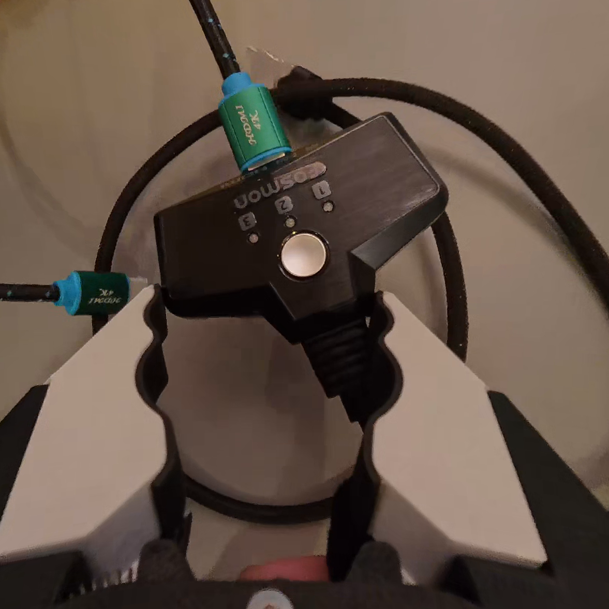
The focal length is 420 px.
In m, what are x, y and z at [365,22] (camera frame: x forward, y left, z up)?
(0.230, -0.029, 0.145)

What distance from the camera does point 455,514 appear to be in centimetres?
6.6

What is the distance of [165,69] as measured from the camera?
24.2cm

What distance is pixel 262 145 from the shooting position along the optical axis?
146 mm

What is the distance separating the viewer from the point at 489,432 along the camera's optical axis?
8.2 centimetres

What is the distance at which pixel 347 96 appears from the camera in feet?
0.72

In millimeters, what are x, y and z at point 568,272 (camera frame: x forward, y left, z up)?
(184, -107, 12)

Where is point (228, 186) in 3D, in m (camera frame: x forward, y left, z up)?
(0.142, 0.027, 0.039)

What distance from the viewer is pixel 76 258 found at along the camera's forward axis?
0.714 ft

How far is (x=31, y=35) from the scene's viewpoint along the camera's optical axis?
0.867ft

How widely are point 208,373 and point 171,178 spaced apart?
0.354ft

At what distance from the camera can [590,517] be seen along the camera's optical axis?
0.07 metres

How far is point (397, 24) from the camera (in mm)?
227
